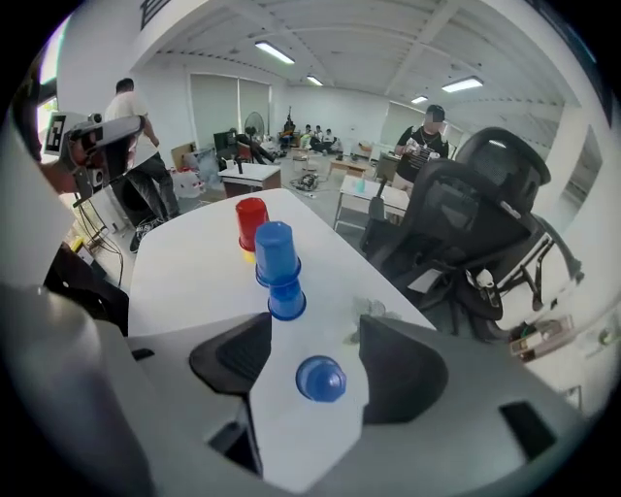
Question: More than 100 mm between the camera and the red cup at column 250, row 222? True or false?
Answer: True.

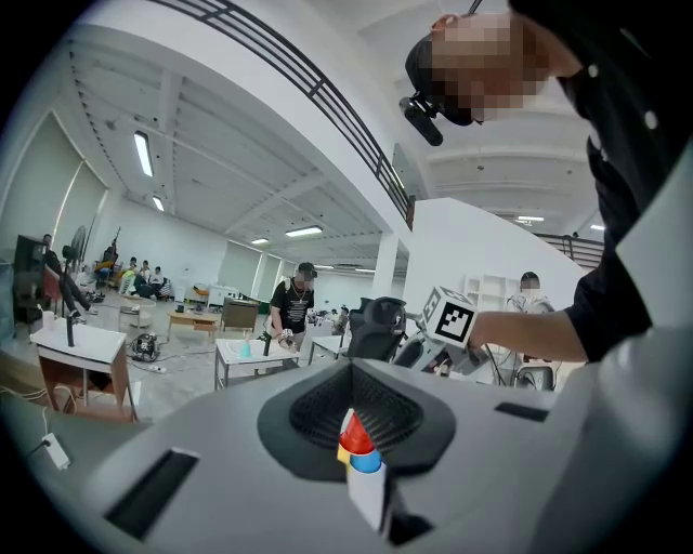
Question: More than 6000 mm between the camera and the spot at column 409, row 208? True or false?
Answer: False.

